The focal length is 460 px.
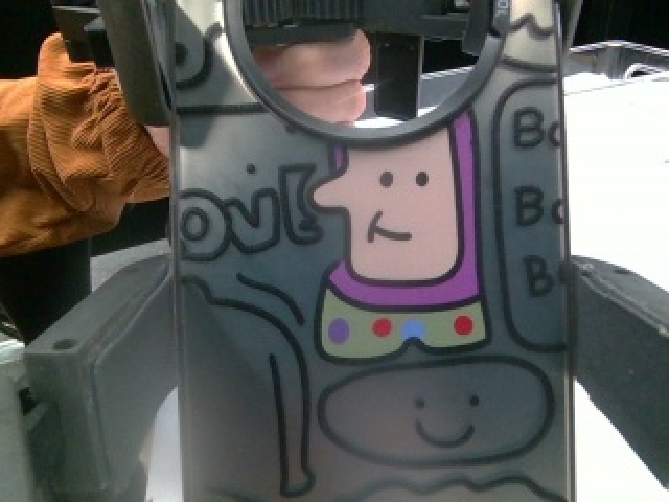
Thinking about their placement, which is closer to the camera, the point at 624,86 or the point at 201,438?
the point at 201,438

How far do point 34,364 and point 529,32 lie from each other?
0.095m

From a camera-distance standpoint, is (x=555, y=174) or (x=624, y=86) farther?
(x=624, y=86)

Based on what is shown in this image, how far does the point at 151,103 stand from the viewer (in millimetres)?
91

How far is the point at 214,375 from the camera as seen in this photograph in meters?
0.085

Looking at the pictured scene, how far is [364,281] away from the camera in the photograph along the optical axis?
0.084m

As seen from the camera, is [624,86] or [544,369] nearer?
[544,369]

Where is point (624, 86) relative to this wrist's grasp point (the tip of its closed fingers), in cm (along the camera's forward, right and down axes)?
(19.6, 18.9, -12.0)

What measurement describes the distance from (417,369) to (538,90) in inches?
2.19

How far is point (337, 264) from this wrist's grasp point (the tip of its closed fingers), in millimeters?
30

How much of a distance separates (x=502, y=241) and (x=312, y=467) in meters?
0.055

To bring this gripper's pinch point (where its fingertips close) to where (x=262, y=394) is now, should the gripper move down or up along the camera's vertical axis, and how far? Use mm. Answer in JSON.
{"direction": "down", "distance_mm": 18}

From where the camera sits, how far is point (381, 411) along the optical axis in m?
0.085

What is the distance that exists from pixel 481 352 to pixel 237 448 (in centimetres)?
4.9

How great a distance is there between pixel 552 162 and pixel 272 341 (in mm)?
61

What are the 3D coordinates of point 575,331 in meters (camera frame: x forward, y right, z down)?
(0.084, 0.045, 0.015)

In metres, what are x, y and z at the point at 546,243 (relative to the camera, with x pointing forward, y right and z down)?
(0.084, 0.039, -0.001)

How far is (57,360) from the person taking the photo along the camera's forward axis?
6.0cm

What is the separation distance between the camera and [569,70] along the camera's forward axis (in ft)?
1.287

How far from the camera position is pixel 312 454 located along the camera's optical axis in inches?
3.36

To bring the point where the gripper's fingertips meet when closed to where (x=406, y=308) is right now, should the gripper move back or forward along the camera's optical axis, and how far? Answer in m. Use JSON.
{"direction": "back", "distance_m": 0.027}

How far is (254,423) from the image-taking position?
85mm

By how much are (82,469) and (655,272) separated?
28.7cm

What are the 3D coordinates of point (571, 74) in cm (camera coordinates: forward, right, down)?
(39.4, 20.6, -15.3)

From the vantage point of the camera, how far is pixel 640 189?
1.069 ft
